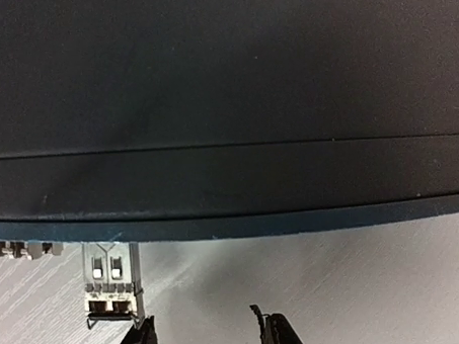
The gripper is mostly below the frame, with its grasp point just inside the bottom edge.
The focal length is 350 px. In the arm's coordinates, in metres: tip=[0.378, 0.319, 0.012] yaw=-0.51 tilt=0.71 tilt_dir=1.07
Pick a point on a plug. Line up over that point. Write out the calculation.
Plug: pixel (113, 280)
Spot straight below the gripper: (209, 322)
Offset right in the image ≈ -0.023 m
Offset up in the image ≈ 0.018 m
Image right, in the arm's axes = (cos(yaw), sin(yaw)) = (cos(-0.51), sin(-0.51)) = (0.873, -0.488)
Image up, in the arm's axes = (-sin(yaw), cos(yaw)) = (0.488, 0.873)
Move = offset right × image right + offset up × image up = -0.023 × (0.873, -0.488) + 0.018 × (0.488, 0.873) = (-0.011, 0.027) m
Goal = tip + move = (0.378, 0.319) + (-0.011, 0.027) = (0.367, 0.346) m
Distance to move = √((-0.011)² + 0.027²) = 0.029 m
Lined up already (within 0.02 m)? 0.029 ≥ 0.02, so no
